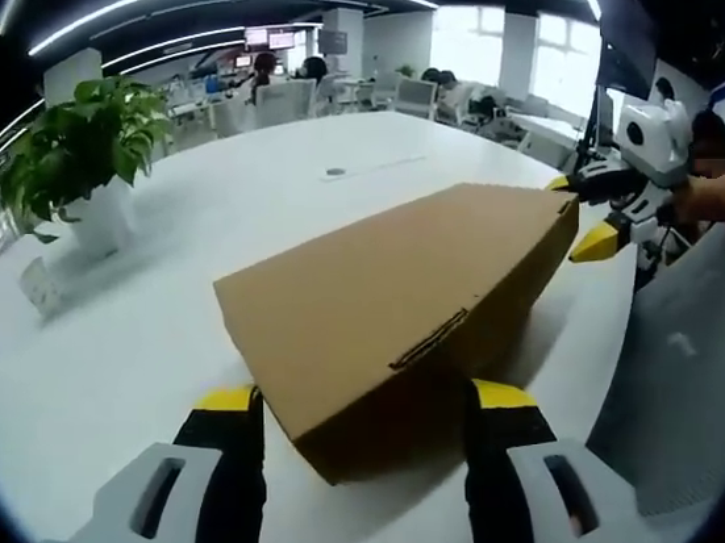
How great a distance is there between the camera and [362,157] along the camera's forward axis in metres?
0.638

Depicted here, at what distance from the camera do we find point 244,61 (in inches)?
168.28

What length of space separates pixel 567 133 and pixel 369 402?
9.100 feet

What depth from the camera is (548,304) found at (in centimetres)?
29.9

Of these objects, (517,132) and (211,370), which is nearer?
(211,370)

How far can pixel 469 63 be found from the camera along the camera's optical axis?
12.739 ft

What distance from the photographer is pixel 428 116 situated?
8.731 feet

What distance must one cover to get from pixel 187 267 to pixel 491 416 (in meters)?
0.383

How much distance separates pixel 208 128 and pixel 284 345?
17.807 ft

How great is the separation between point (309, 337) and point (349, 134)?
0.828m

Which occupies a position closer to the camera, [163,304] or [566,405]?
[566,405]

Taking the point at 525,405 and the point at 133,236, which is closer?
the point at 525,405

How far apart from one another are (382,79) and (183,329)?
3989 millimetres

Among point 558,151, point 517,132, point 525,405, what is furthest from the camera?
point 517,132

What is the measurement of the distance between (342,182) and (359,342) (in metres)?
0.465

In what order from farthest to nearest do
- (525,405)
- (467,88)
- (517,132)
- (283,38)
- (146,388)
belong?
(517,132)
(467,88)
(283,38)
(146,388)
(525,405)

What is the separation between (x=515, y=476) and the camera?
0.150ft

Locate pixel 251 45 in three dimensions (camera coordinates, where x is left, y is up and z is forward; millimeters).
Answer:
(1270, 2604, 2231)

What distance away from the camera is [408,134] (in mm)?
838

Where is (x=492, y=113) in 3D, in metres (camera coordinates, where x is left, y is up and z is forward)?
(-2.155, 2.582, 3.691)

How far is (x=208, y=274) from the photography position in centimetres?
32.2

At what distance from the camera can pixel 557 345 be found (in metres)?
0.253

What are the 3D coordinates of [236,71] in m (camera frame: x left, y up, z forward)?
(2.699, 4.270, 4.376)
